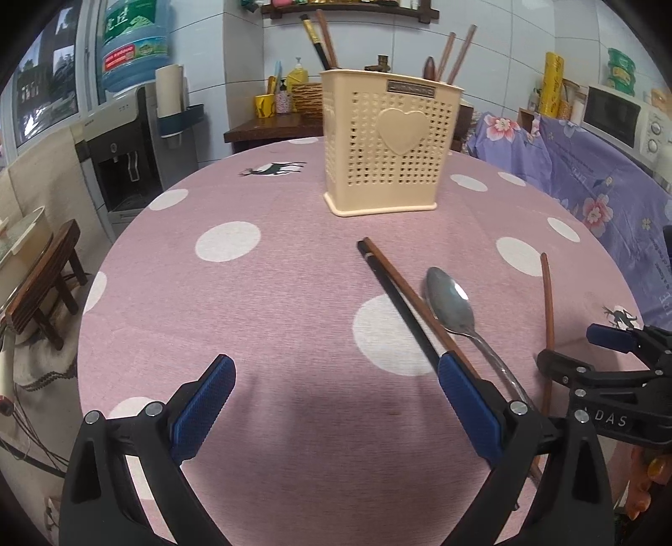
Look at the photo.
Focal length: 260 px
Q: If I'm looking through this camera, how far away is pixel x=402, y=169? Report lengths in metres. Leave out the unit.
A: 0.249
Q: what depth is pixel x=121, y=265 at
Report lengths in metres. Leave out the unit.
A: 0.213
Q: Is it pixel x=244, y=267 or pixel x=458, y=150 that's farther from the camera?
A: pixel x=458, y=150
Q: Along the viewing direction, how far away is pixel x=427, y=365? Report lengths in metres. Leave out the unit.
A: 0.148
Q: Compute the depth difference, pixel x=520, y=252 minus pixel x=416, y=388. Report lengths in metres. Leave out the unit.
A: 0.102
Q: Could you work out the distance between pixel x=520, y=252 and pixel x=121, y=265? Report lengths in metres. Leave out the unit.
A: 0.452
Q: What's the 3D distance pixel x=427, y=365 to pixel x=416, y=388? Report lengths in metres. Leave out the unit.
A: 0.018
